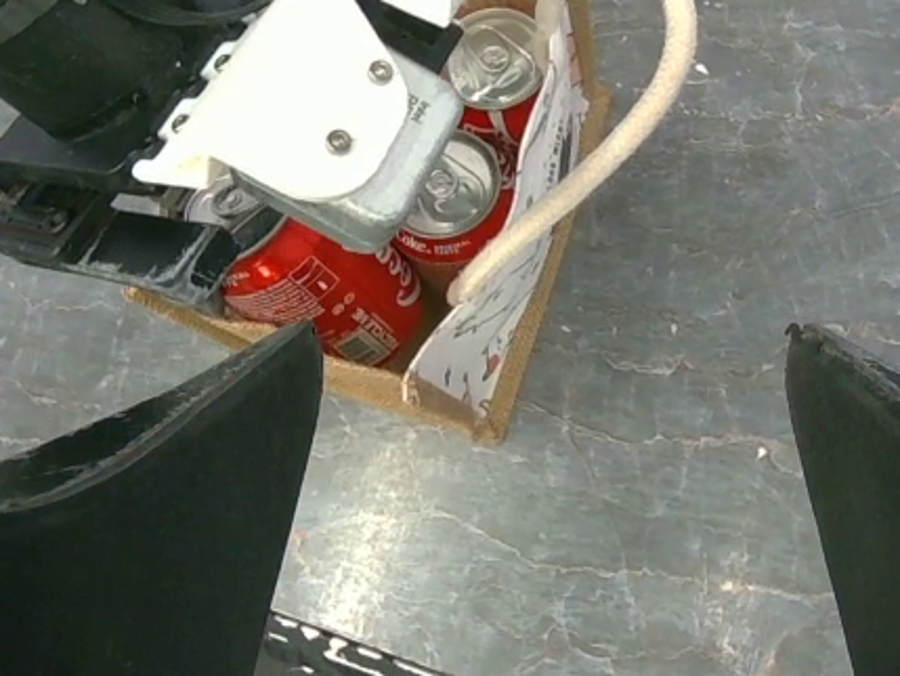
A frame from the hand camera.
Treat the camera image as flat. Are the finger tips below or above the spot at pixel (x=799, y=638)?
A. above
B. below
A
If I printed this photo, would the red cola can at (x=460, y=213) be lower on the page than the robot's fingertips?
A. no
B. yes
A
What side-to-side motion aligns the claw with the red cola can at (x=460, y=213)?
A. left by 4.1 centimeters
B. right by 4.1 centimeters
A
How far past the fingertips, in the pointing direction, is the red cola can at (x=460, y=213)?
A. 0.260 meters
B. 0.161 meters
B
